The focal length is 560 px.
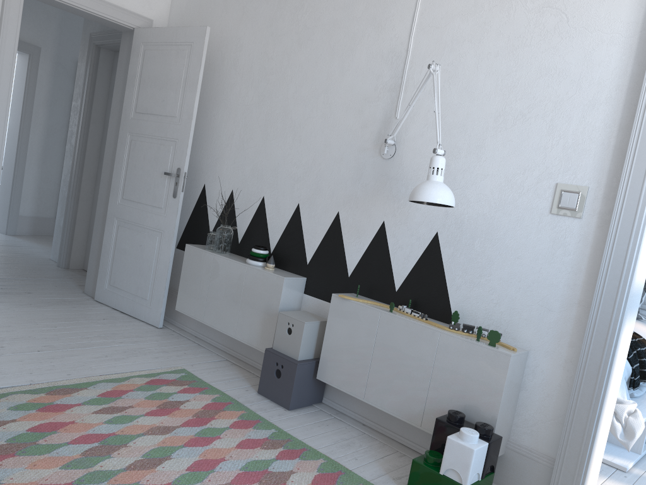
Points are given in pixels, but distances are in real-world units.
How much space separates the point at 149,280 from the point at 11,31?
5.94 ft

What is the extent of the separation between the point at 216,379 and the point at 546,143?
2.08 meters

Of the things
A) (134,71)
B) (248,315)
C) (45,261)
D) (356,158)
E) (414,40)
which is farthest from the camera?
(45,261)

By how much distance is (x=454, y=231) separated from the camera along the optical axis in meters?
2.62

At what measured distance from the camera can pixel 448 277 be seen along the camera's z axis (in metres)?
2.63

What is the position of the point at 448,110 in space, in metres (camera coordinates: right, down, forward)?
(0.60, -0.65, 2.68)

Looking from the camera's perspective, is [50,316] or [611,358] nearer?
[611,358]

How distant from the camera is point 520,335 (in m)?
2.39

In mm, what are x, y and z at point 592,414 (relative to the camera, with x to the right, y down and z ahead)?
(1031, 640, 2139)

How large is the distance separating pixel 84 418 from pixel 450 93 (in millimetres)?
2191

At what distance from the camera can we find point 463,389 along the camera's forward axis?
2355mm

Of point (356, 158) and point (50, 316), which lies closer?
point (356, 158)

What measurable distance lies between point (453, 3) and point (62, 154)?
18.7 feet

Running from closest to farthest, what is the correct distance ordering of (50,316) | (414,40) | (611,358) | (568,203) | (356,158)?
(611,358) → (568,203) → (414,40) → (356,158) → (50,316)

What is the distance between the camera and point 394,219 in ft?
9.34

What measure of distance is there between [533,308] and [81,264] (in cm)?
436

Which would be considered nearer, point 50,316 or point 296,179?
point 296,179

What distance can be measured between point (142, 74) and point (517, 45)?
2708 millimetres

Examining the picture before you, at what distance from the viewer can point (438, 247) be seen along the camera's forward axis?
8.76 feet

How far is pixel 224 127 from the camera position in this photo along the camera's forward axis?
12.5 ft

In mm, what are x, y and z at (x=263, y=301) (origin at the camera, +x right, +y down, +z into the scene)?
(-342, 312, 3205)

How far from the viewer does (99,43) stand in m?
4.97

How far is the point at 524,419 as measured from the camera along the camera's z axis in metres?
2.35
